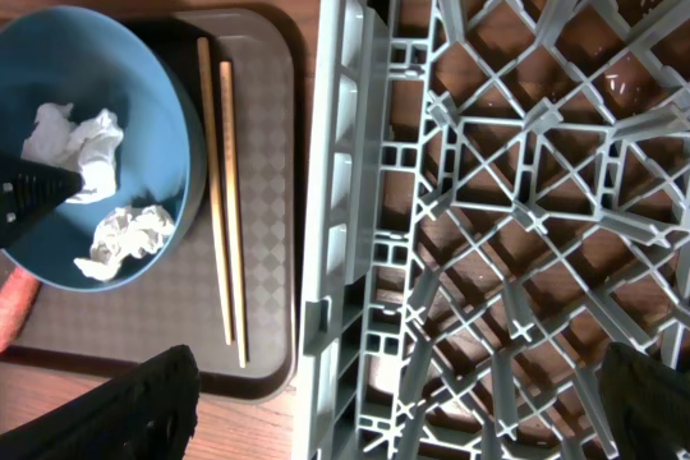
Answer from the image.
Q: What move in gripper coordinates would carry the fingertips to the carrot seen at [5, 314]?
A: 339 millimeters left / 148 millimeters down / 222 millimeters forward.
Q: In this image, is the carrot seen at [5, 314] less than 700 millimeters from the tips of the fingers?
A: Yes.
